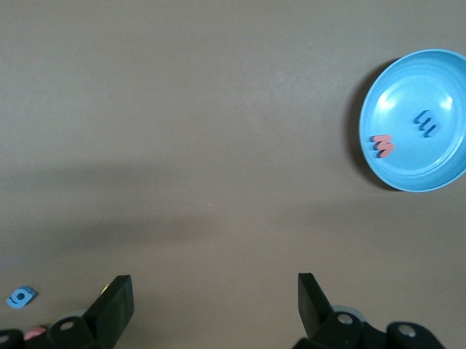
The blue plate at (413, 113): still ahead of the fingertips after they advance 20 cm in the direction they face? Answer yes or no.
Yes
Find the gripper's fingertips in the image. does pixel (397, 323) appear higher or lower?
Lower
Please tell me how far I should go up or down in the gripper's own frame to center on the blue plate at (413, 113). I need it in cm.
up 12.2
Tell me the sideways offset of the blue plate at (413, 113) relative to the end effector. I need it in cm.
right 27.3
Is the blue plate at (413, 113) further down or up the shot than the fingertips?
Up
